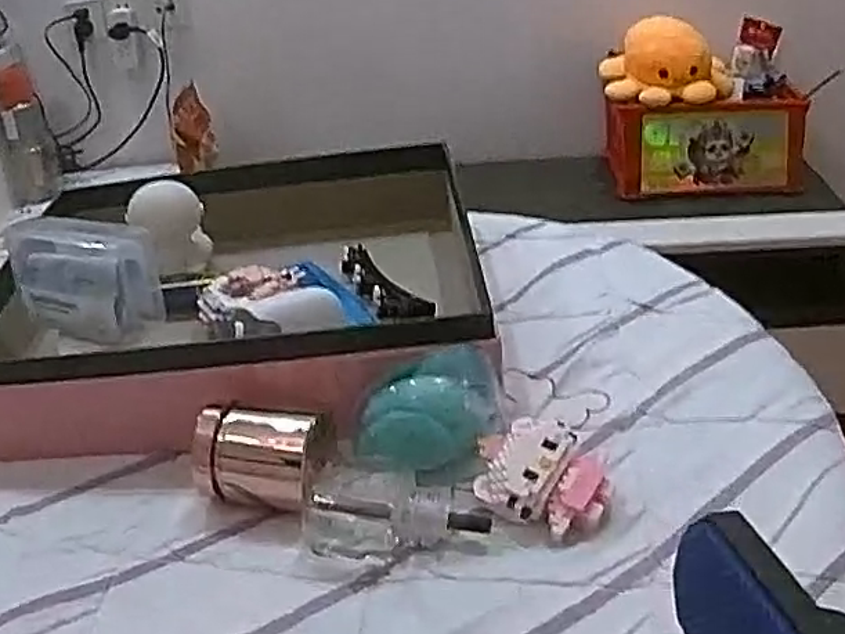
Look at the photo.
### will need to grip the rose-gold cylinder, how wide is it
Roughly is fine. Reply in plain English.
I'd put it at 6 cm.

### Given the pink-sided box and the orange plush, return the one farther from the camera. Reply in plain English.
The orange plush, I'd say.

